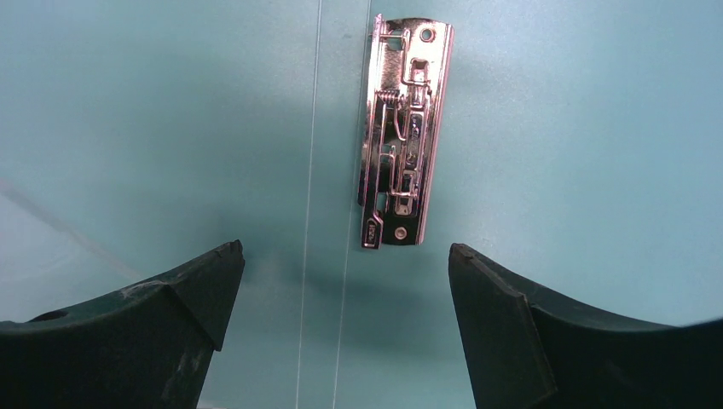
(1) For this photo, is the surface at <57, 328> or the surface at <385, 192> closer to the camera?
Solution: surface at <57, 328>
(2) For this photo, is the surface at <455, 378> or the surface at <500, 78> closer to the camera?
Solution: surface at <500, 78>
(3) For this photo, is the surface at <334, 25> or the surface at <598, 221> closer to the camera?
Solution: surface at <334, 25>
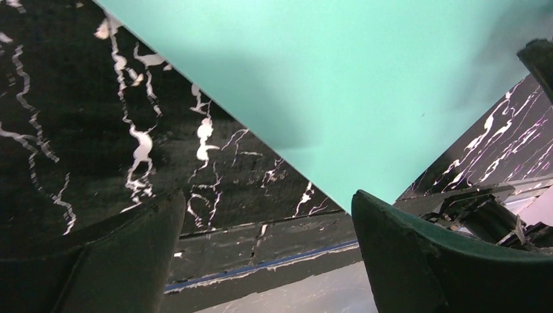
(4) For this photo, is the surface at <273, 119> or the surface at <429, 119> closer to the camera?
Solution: surface at <273, 119>
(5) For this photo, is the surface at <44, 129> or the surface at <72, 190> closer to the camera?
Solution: surface at <44, 129>
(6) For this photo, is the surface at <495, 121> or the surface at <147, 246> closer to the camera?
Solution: surface at <147, 246>
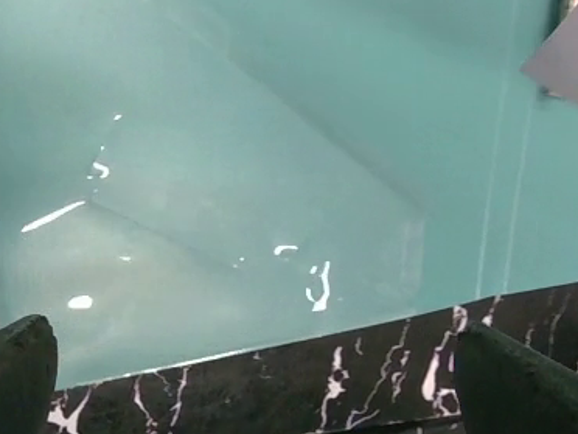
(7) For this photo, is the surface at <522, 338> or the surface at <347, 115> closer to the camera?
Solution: surface at <347, 115>
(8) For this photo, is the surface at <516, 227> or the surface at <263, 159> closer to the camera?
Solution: surface at <263, 159>
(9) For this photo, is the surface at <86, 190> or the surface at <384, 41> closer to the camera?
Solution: surface at <86, 190>
